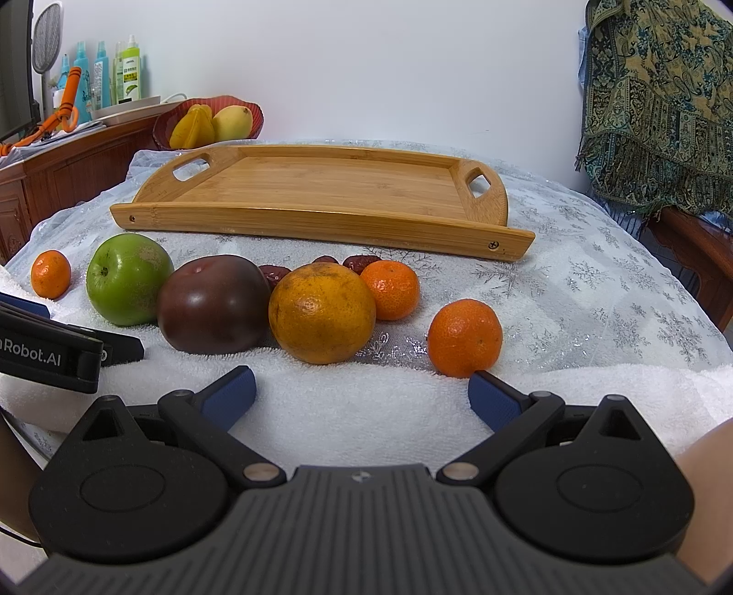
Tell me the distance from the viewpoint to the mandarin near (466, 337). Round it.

approx. 15 cm

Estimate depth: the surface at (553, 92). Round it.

approx. 59 cm

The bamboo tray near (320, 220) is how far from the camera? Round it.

approx. 25 cm

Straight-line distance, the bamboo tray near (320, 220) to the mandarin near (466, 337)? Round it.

approx. 14 cm

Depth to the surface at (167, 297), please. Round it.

approx. 16 cm

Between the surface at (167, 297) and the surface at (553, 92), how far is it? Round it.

approx. 82 cm

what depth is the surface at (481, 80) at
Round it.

approx. 61 cm

